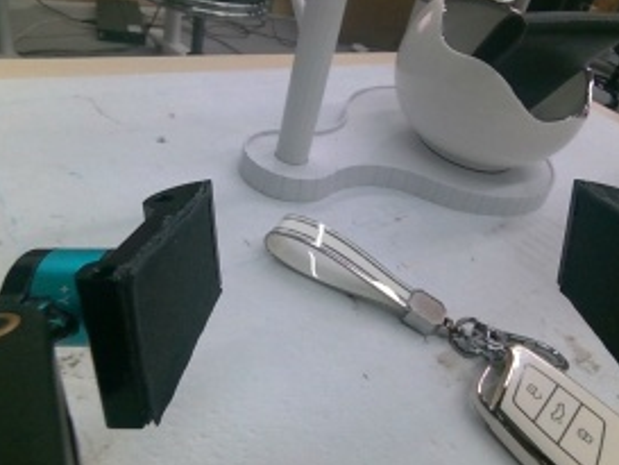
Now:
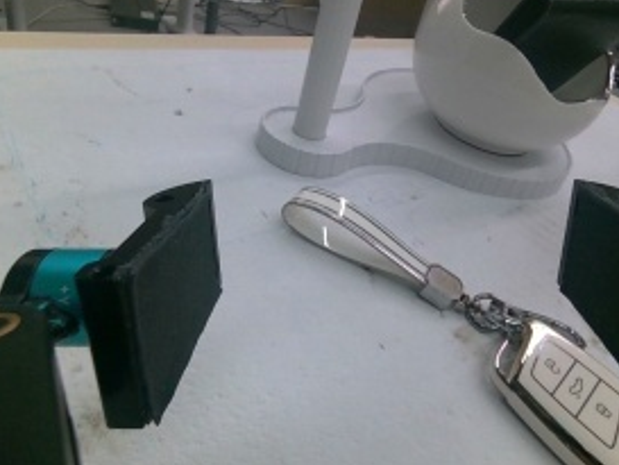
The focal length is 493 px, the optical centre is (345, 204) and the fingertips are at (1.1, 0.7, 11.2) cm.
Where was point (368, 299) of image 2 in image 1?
[352, 328]
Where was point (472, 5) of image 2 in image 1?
[450, 27]
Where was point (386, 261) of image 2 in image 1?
[368, 288]
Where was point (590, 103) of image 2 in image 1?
[569, 120]
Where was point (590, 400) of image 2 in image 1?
[572, 425]
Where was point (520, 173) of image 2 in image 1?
[503, 190]
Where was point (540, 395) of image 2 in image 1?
[523, 422]
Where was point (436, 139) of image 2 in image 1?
[419, 158]
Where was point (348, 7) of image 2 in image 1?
[327, 30]
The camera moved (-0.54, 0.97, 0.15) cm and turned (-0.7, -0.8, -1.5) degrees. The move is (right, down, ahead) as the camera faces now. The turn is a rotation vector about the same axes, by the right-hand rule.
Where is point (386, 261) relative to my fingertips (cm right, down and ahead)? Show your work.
Match in image 1: (368, 288)
Lens distortion: small
Without the rotation = (368, 288) rotated by (0.7, 0.8, 1.5) degrees = (373, 283)
Shift in y = 283 - 261 = 22 px
Pixels from centre = 283 - 204 = 79 px
Depth = (focal length * move down - pixels from centre * move ahead) / shift = (493 * 0.97 - 79 * 0.15) / 22 = (478.21 - 11.85) / 22 = 466.36 / 22 = 21.2 cm
Right of the camera = (x - centre x) * depth / focal length = (386 - 345) * 21.2 / 493 = 1.8 cm
Down from the camera = (y - centre y) * depth / focal length = (261 - 204) * 21.2 / 493 = 2.5 cm
Offset = (right, down, depth) - fingertips = (1.8, 2.5, 21.2) - (1.1, 0.7, 11.2) = (0.7, 1.8, 10.0) cm
Between the fingers? no
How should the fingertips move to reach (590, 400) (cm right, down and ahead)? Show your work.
Match in image 1: (572, 425)
Lens distortion: small
Without the rotation = (572, 425) rotated by (0.7, 0.8, 1.5) degrees = (573, 425)
Shift in y = 425 - 400 = 25 px
Pixels from centre = 425 - 204 = 221 px
Depth = (focal length * move down - pixels from centre * move ahead) / shift = (493 * 0.97 - 221 * 0.15) / 25 = (478.21 - 33.15) / 25 = 445.06 / 25 = 17.8 cm
Right of the camera ~ 9.0 cm
Down from the camera ~ 7.2 cm
Offset = (right, down, depth) - fingertips = (9.0, 7.2, 17.8) - (1.1, 0.7, 11.2) = (7.9, 6.5, 6.6) cm
Between the fingers? no
